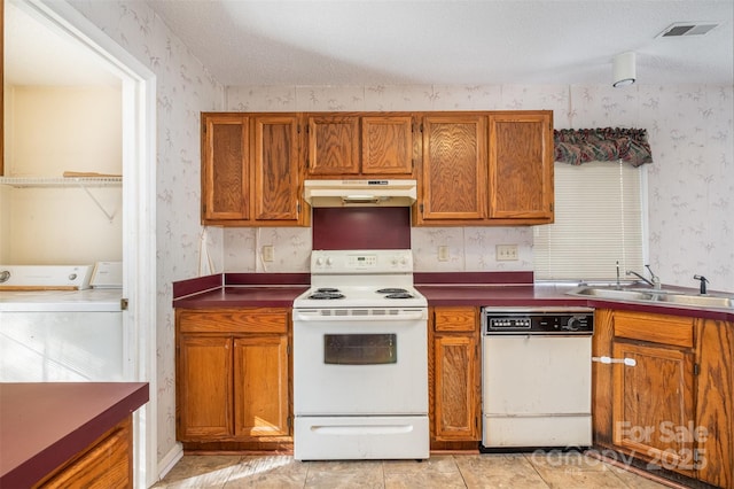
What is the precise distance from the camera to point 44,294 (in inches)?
80.4

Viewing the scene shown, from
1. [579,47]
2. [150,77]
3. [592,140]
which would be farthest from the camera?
[592,140]

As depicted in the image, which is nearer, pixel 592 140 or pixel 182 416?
pixel 182 416

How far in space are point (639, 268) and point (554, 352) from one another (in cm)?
131

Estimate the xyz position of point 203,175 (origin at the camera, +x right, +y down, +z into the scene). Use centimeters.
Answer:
(-112, -48, 247)

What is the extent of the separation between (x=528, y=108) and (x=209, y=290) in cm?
273

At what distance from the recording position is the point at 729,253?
276cm

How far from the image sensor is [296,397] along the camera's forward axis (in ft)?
6.79

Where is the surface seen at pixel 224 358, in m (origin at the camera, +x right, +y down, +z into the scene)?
(-0.84, 0.67, 2.11)

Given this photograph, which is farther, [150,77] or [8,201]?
[8,201]

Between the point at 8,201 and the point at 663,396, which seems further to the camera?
the point at 8,201

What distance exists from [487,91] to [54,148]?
10.4 feet

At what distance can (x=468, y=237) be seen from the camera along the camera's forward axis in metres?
2.78

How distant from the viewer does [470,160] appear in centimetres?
246

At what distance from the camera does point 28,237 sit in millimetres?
2430

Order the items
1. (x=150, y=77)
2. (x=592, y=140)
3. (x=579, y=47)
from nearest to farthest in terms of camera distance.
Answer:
(x=150, y=77)
(x=579, y=47)
(x=592, y=140)

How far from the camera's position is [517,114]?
245 cm

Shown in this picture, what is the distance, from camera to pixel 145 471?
1833mm

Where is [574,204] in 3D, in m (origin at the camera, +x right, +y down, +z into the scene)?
(1.62, -0.31, 2.81)

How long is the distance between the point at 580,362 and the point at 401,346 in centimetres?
105

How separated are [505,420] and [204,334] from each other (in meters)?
1.83

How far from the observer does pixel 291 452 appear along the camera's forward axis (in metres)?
2.16

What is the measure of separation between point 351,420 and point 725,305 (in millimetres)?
2279
